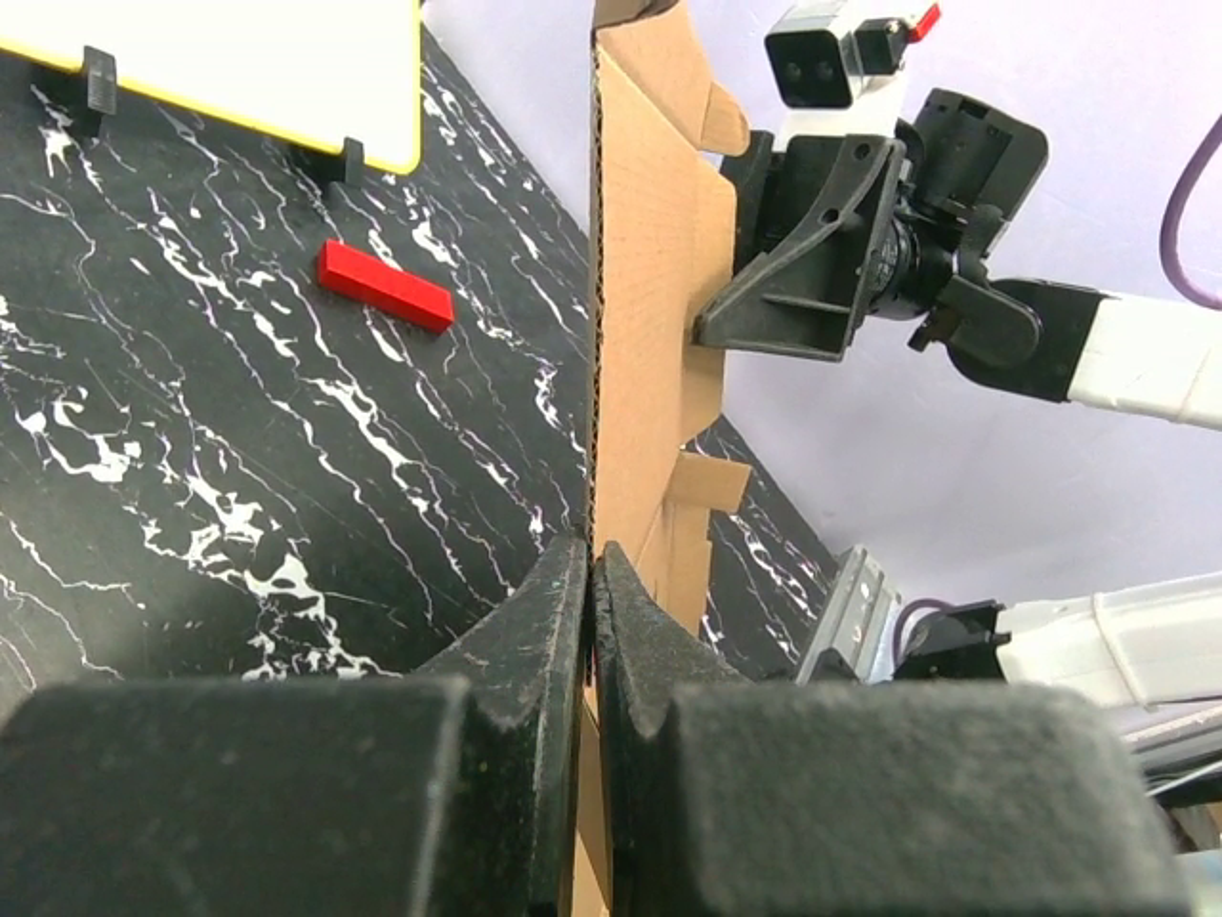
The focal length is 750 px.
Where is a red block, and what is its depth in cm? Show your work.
Location: (350, 272)
Opposite edges: (319, 259), (453, 314)
Span in pixels = √((453 − 319)² + (314 − 259)²) = 145 px
Real span ≈ 8.9 cm
Depth = focal length × real span / span in pixels = 750 × 8.9 / 145 = 46.0 cm
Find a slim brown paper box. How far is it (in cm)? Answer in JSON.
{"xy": [646, 52], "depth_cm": 15.9}
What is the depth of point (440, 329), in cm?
48.8
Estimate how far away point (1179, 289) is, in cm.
58.0
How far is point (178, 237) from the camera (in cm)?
38.3
